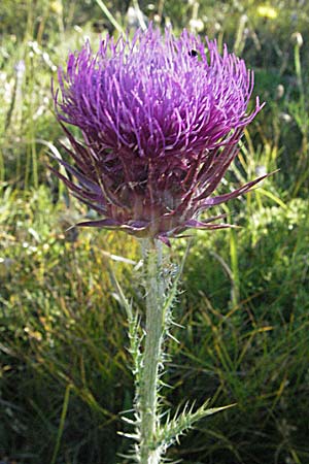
The direct distance between the purple florets at 153,129 and the spiny leaf at 183,423 works out to 8.3 cm.
For the spot at 186,46 versus the spot at 277,349, closer to the camera is the spot at 186,46.
Relative to the camera, the purple florets at 153,129 sit at a depth of 23.9 cm.
From the look of it, the spiny leaf at 183,423 is 26.3 cm from the camera.
